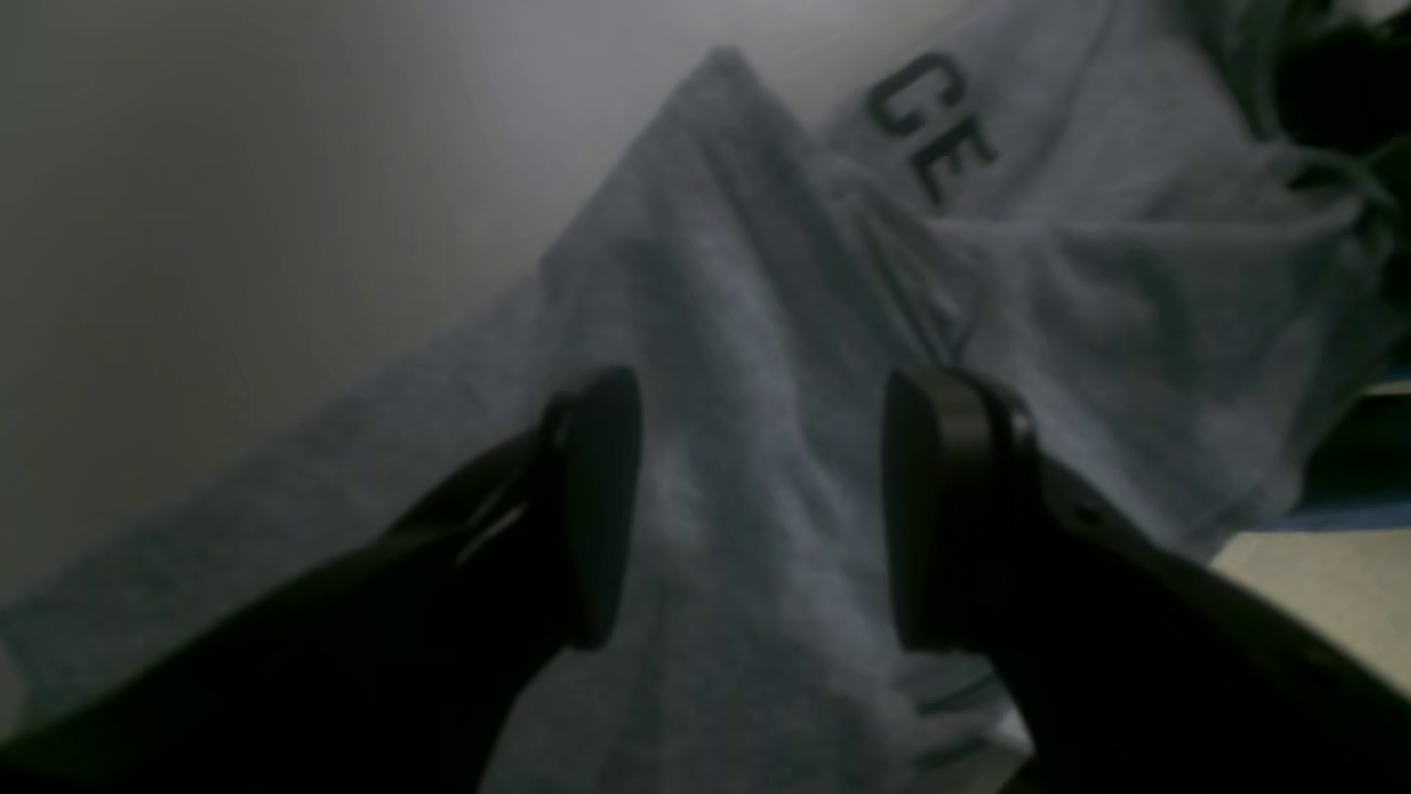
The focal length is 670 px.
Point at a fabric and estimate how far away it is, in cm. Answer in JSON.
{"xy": [1069, 169], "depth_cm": 22.8}
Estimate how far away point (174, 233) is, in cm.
17.0
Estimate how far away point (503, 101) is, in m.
0.188
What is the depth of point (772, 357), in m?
0.192
